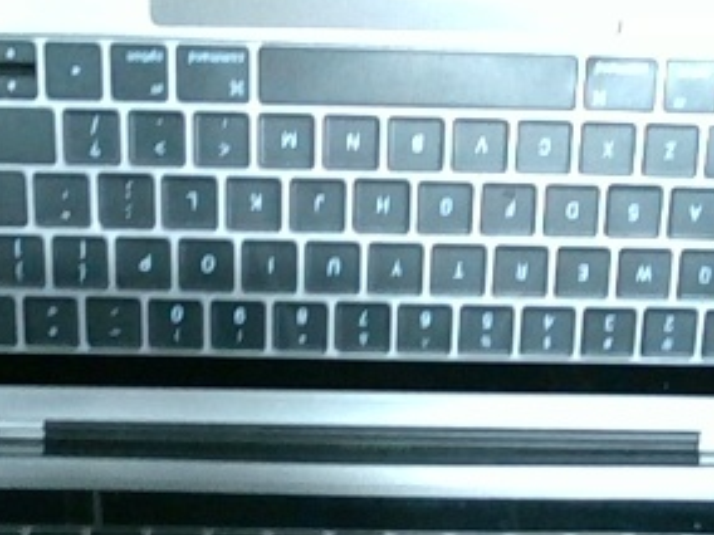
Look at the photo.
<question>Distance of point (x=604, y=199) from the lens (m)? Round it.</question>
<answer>0.30</answer>
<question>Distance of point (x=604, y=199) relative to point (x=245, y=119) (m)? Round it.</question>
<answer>0.11</answer>
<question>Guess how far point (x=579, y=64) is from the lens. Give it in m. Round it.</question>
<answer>0.29</answer>
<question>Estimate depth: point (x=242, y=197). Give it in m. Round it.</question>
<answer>0.29</answer>
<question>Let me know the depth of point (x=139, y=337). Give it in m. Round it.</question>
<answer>0.29</answer>
